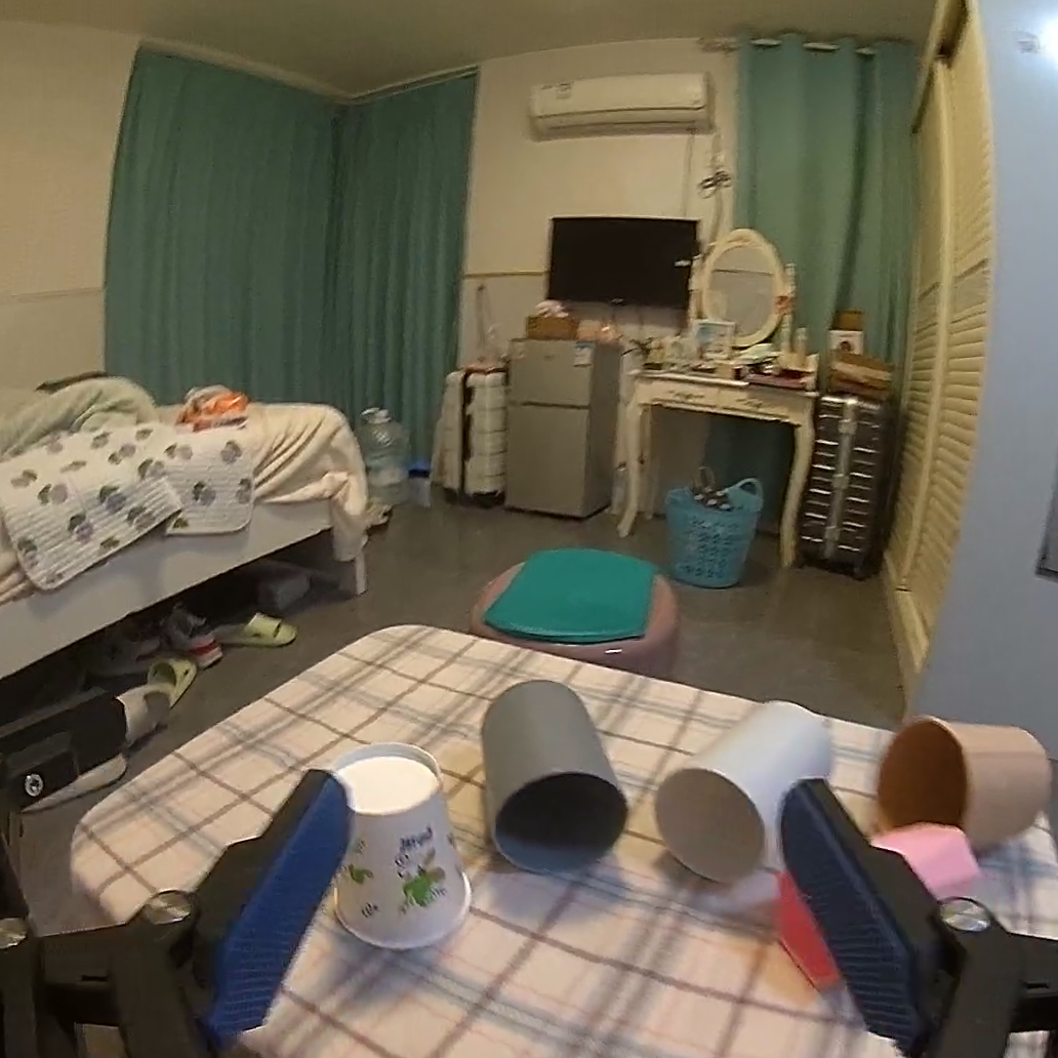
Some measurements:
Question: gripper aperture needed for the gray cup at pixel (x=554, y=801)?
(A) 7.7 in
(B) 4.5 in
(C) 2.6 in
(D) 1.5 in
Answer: C

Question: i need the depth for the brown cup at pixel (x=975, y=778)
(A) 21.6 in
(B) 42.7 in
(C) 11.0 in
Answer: C

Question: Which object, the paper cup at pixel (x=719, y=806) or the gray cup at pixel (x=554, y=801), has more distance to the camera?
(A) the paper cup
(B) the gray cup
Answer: B

